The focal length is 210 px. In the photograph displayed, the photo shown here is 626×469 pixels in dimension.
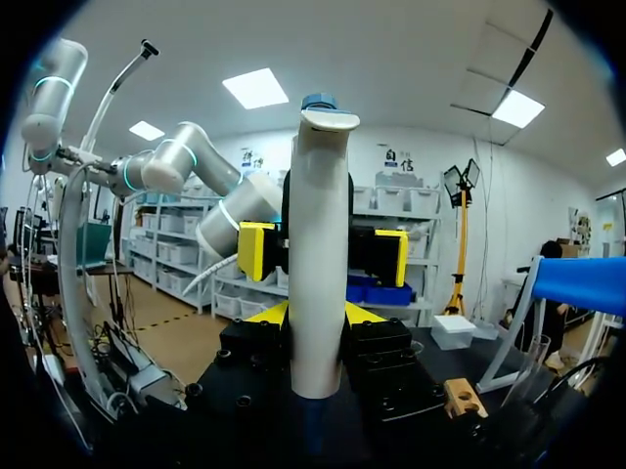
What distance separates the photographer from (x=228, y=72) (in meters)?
1.55

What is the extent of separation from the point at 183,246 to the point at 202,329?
4.090 feet

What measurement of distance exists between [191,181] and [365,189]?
235.4 cm

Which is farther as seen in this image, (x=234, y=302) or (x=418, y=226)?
(x=234, y=302)

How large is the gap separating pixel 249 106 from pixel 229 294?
2.30 meters

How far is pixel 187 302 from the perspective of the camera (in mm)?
2210

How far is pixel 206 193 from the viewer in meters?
2.27

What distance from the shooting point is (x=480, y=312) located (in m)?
1.82

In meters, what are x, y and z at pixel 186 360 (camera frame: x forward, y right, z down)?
(1.135, -1.036, 1.047)

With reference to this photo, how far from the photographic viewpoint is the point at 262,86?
179.1cm

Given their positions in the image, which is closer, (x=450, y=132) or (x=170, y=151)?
(x=170, y=151)

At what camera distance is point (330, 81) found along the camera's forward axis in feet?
5.72

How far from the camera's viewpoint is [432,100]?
1.69 meters

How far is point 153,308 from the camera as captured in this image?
1807 mm

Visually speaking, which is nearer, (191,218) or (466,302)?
(466,302)

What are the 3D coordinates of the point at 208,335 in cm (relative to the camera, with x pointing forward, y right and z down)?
(163.8, -107.3, 106.8)

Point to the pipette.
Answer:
(318, 245)

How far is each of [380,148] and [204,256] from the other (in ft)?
8.56
